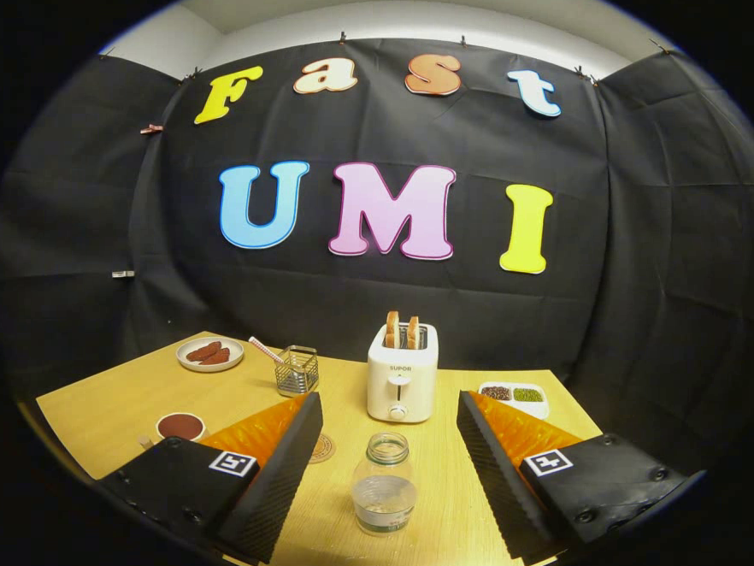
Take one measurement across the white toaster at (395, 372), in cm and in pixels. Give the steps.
Physical size: about 11.4 cm
Opposite edges: (368, 372), (436, 372)
Size in pixels = 436 - 368 = 68 px
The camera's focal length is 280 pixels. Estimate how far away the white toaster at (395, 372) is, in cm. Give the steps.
Depth = focal length * physical size / size in pixels = 280 * 11.4 / 68 = 46.9 cm
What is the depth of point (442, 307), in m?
0.794
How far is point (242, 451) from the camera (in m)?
0.074
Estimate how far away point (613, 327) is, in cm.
68.2
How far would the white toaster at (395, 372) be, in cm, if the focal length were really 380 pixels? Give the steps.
Depth = focal length * physical size / size in pixels = 380 * 11.4 / 68 = 63.7 cm
